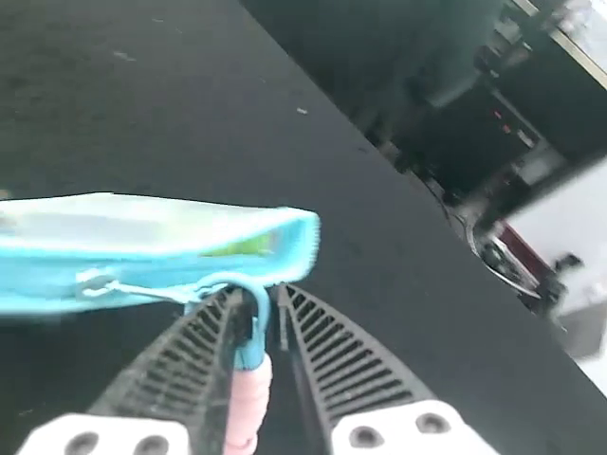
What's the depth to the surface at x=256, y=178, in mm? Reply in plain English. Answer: In this image, the depth of the surface at x=256, y=178 is roughly 374 millimeters.
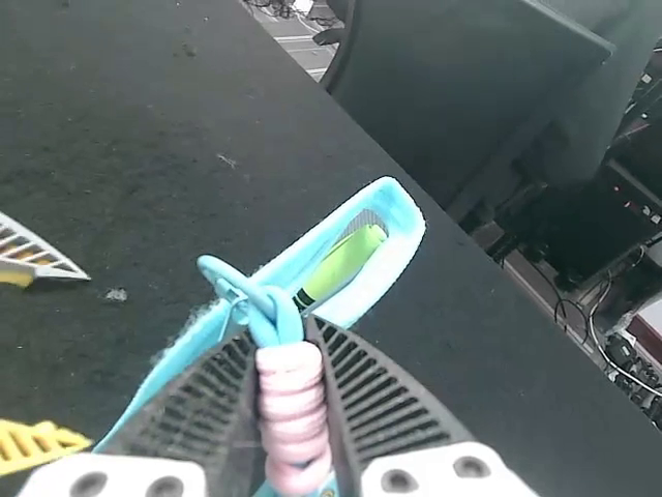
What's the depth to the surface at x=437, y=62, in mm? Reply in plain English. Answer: In this image, the depth of the surface at x=437, y=62 is roughly 603 millimeters.
